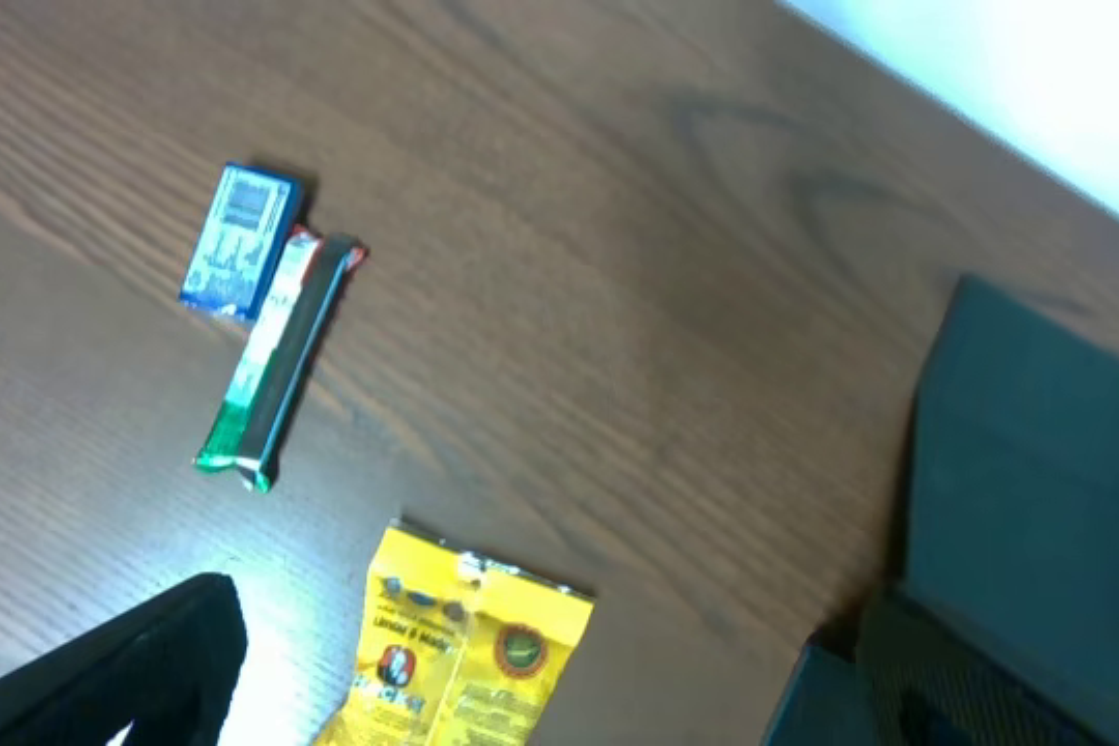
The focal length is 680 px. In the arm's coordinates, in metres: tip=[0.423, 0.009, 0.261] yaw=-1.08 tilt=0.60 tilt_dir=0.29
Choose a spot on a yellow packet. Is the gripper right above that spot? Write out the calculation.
Yellow packet: at (473, 628)
Spot straight below the gripper: (476, 500)
Error right in the image ≈ -0.001 m
Error up in the image ≈ -0.063 m
Image right, in the arm's axes = (cos(yaw), sin(yaw)) = (cos(-1.08), sin(-1.08)) = (0.471, -0.882)
Image up, in the arm's axes = (-sin(yaw), cos(yaw)) = (0.882, 0.471)
Move = error right · image right + error up · image up = -0.001 · (0.471, -0.882) + (-0.063) · (0.882, 0.471) = (-0.056, -0.029) m
Goal = tip + move = (0.423, 0.009) + (-0.056, -0.029) = (0.367, -0.020) m
Distance to move = √((-0.056)² + (-0.029)²) = 0.063 m
Lined up (within 0.02 m)? 0.063 ≥ 0.02, so no
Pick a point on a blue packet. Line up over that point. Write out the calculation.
Blue packet: at (257, 197)
Spot straight below the gripper: (476, 500)
Error right in the image ≈ -0.117 m
Error up in the image ≈ 0.153 m
Image right, in the arm's axes = (cos(yaw), sin(yaw)) = (cos(-1.08), sin(-1.08)) = (0.471, -0.882)
Image up, in the arm's axes = (-sin(yaw), cos(yaw)) = (0.882, 0.471)
Move = error right · image right + error up · image up = -0.117 · (0.471, -0.882) + 0.153 · (0.882, 0.471) = (0.080, 0.175) m
Goal = tip + move = (0.423, 0.009) + (0.080, 0.175) = (0.503, 0.184) m
Distance to move = √(0.080² + 0.175²) = 0.192 m
Already lined up (within 0.02 m)? 0.192 ≥ 0.02, so no
